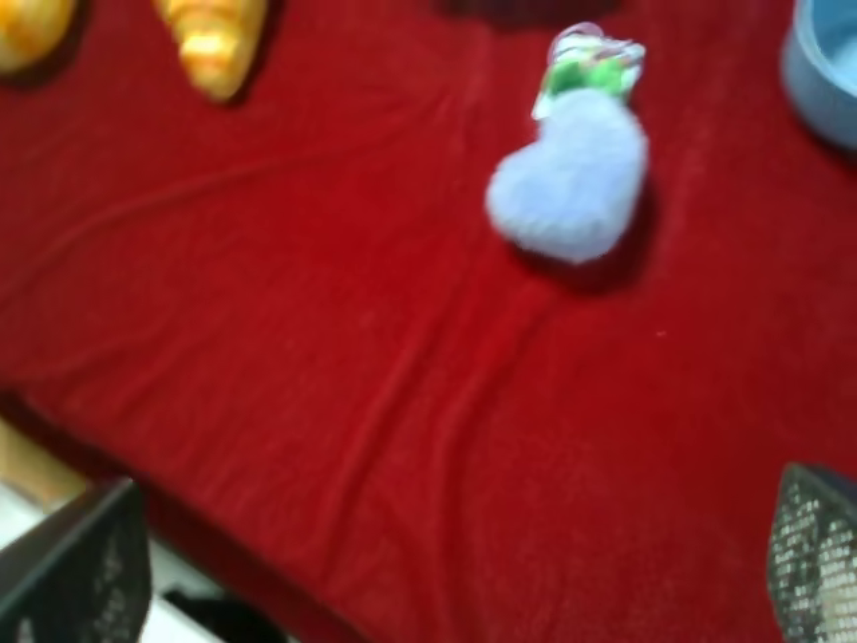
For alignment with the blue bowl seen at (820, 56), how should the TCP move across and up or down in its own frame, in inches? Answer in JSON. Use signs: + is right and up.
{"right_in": 8.1, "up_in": 1.4}
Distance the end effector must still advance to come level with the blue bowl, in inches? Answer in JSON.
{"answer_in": 13.2}
